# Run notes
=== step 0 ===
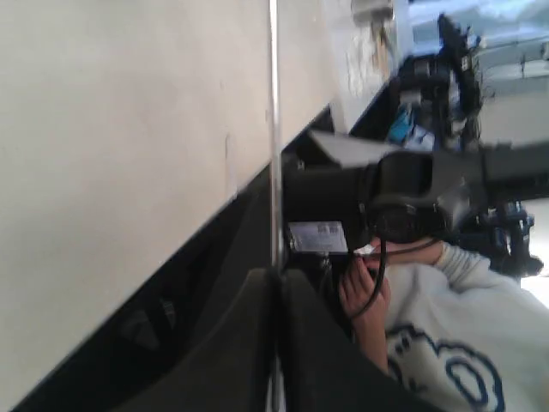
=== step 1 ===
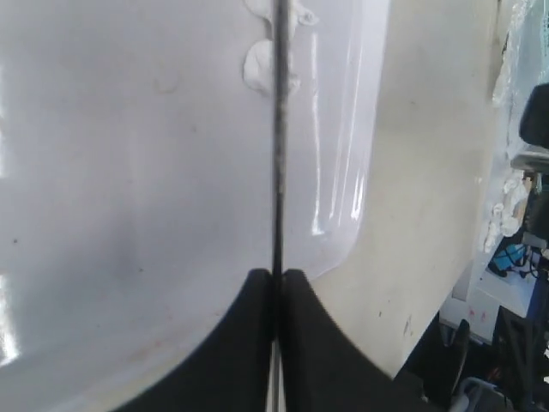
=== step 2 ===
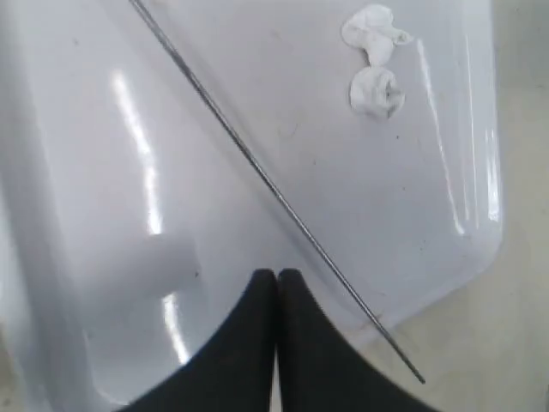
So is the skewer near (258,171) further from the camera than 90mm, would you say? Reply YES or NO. YES
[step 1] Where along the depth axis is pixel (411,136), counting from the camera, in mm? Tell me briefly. It's 358mm away.
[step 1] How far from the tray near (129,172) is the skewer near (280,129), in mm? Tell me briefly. roughly 85mm
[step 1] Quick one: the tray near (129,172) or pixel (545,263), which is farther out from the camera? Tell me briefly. The more distant is pixel (545,263).
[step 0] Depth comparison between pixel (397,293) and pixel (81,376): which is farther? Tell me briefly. Pixel (397,293) is further away.
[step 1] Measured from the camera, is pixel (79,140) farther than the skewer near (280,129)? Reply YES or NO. NO
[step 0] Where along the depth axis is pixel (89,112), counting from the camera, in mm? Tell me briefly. I'd say 265mm.
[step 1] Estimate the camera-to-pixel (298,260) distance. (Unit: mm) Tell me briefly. Somewhere near 231mm.
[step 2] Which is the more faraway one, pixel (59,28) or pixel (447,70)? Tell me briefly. I think pixel (447,70).
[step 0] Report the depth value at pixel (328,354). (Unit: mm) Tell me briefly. I'd say 75mm.
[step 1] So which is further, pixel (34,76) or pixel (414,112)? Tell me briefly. Pixel (414,112) lies farther out.
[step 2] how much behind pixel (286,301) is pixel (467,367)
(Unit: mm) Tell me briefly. 160mm behind.
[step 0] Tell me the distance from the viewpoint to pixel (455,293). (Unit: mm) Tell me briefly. About 1110mm from the camera.
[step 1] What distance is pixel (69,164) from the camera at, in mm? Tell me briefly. Roughly 122mm.
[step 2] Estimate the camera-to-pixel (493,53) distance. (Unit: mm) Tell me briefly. It's 275mm away.
